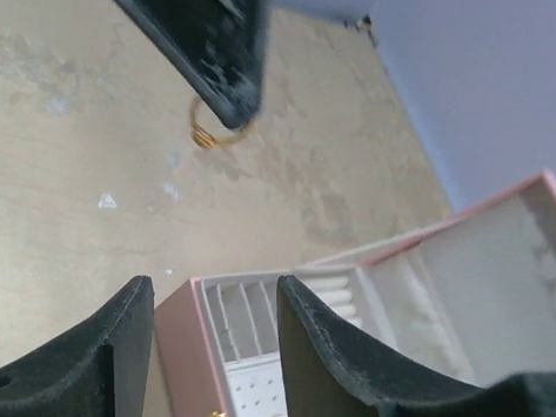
**Check: the pink jewelry box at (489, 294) lies to the left of the end effector?
Options: No | Yes**
No

**The pink jewelry box — depth?
Options: 272 mm | 186 mm | 128 mm | 396 mm**
396 mm

